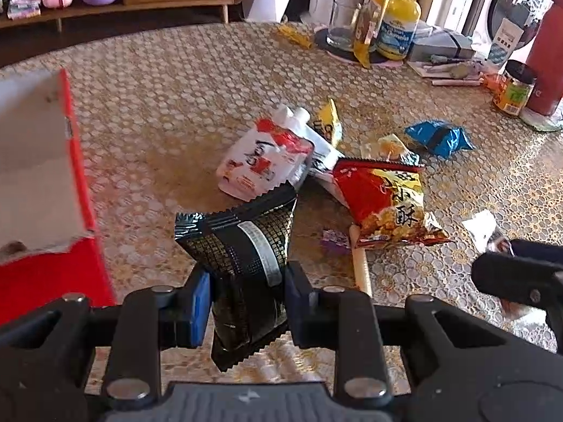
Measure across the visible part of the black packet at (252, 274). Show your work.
True size ≈ 5.2 cm
Opposite edges: (234, 208), (271, 341)
Size in pixels = √((271 - 234)² + (341 - 208)²) = 138 px
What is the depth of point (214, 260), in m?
0.138
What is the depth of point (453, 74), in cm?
65.2
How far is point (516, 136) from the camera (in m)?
0.554
